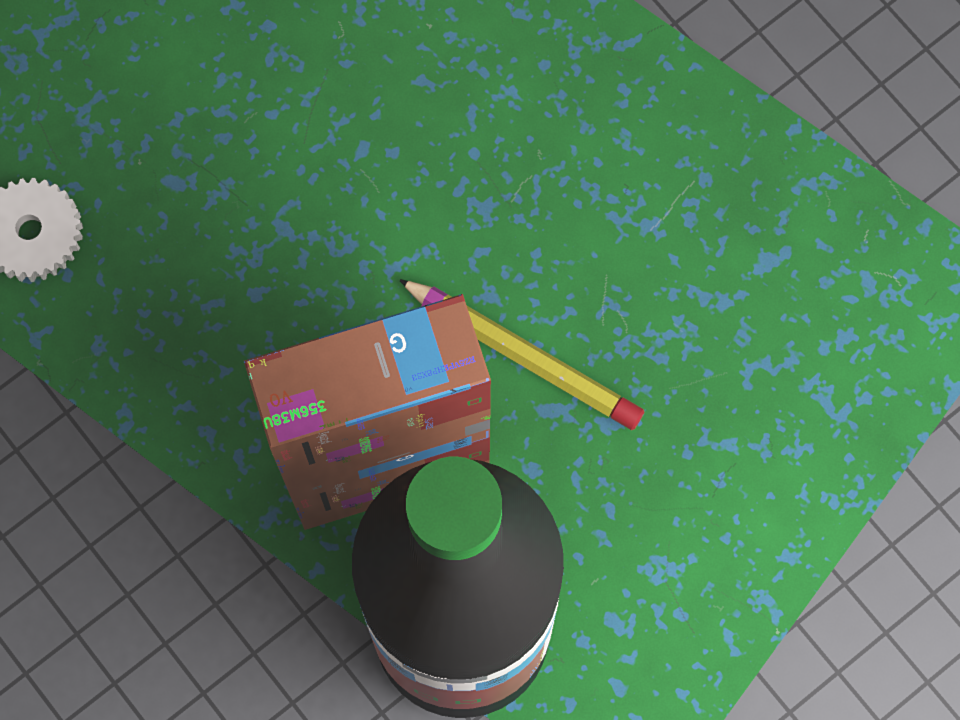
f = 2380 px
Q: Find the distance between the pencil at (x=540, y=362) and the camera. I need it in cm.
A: about 104.9 centimeters
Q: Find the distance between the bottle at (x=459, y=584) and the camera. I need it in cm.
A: about 79.6 centimeters
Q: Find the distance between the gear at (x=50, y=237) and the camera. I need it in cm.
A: about 106.5 centimeters
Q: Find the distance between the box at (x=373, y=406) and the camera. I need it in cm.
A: about 87.3 centimeters
